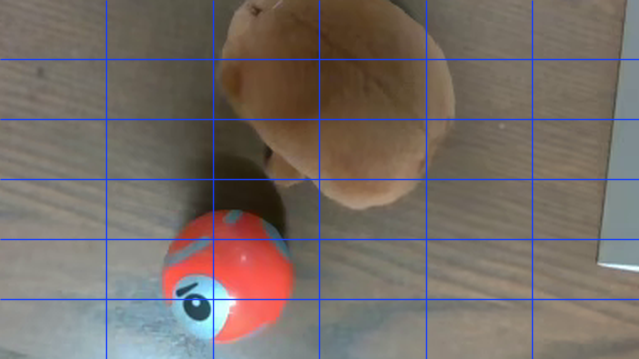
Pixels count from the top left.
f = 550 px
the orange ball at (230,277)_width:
56 mm
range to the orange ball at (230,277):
221 mm
